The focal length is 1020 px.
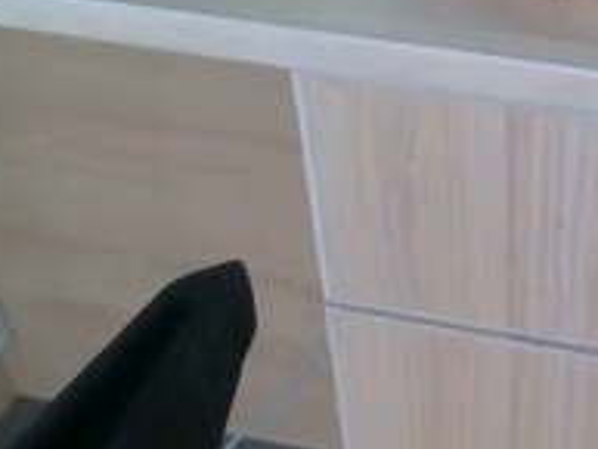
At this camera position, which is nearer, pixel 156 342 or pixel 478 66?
pixel 156 342

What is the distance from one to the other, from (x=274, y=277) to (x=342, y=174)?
75.4cm

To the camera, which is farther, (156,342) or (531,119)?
(531,119)

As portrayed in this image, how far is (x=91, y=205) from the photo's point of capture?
4.066ft

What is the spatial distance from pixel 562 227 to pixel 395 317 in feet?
0.350

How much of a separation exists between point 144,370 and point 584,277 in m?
0.354

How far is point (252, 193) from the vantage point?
1.135m

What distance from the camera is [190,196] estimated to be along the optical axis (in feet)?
3.855

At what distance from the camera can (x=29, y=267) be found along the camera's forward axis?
135.5cm

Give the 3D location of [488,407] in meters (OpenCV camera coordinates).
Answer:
(0.096, 0.093, 0.514)

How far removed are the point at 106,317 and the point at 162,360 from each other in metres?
1.270

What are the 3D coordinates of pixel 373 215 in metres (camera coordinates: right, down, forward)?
(0.034, -0.004, 0.463)

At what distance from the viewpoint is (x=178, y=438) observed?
0.111 m

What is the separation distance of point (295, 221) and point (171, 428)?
102.7 centimetres

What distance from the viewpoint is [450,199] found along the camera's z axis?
0.440 m

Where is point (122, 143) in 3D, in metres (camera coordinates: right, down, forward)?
(-0.172, -0.081, 1.162)

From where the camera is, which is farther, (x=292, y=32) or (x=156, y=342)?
(x=292, y=32)

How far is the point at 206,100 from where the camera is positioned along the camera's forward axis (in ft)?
3.542

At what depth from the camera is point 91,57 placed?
110.2cm

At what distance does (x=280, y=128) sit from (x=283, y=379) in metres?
0.384

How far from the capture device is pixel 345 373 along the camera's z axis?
538 mm
